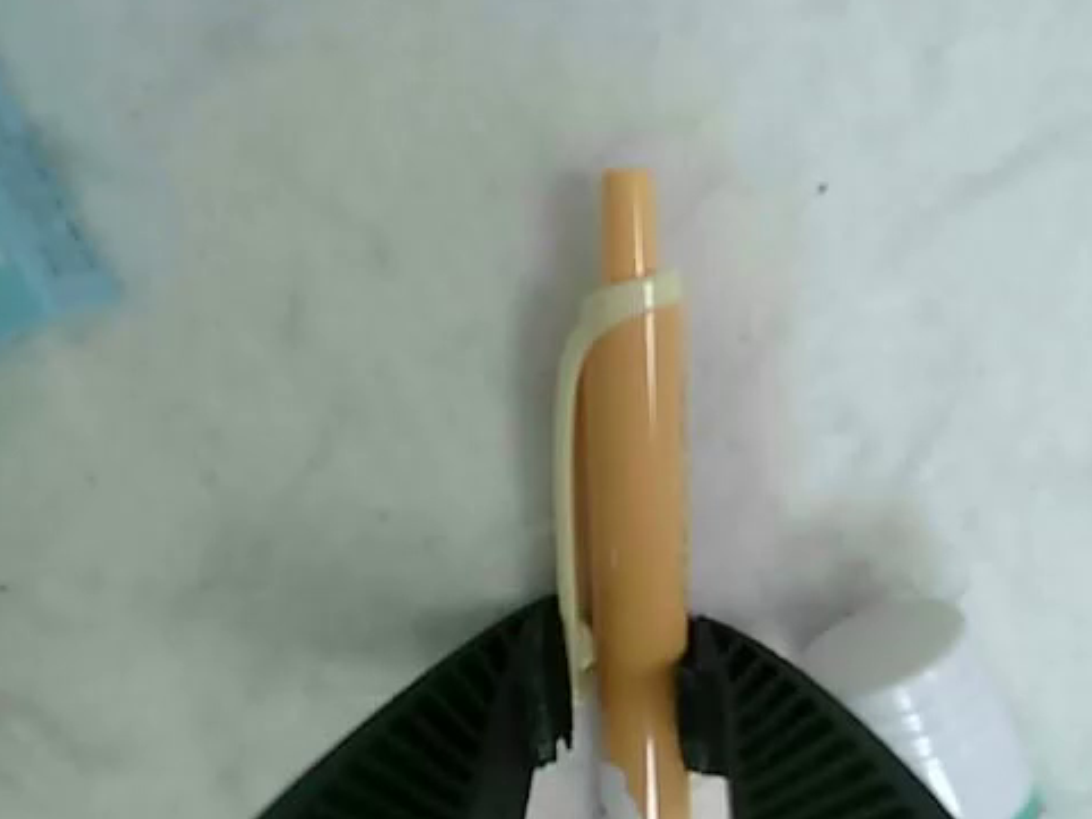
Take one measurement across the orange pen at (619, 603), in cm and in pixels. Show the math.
Actual size ≈ 1.5 cm
Endpoints: (563, 604), (687, 603)
Size in the image = √((687 - 563)² + (604 - 603)²) = 124 px
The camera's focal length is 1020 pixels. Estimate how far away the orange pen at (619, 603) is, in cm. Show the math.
Distance from the camera = focal length · actual size / size in the image = 1020 · 1.5 / 124 = 12.3 cm
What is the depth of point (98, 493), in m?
0.12
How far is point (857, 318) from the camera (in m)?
0.12
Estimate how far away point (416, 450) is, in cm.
12.1
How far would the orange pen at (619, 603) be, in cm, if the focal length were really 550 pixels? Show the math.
Distance from the camera = focal length · actual size / size in the image = 550 · 1.5 / 124 = 6.7 cm
